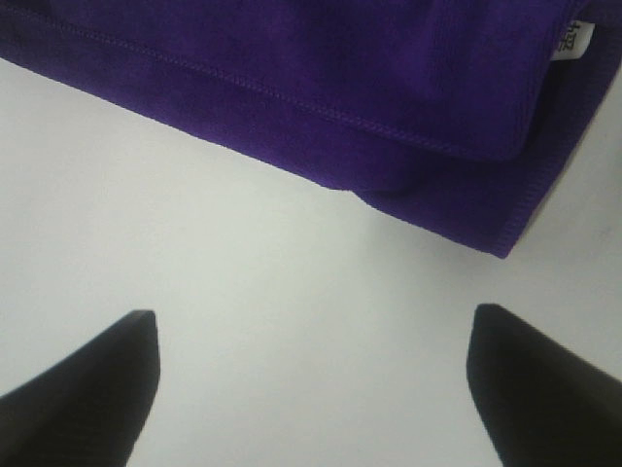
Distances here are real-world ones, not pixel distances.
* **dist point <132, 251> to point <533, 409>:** 0.186 m
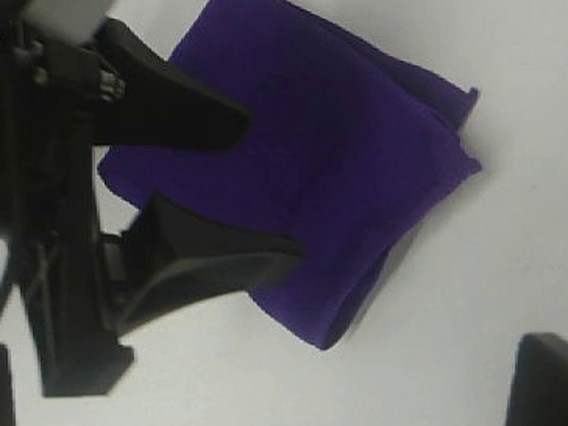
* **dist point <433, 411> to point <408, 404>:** 0.011 m
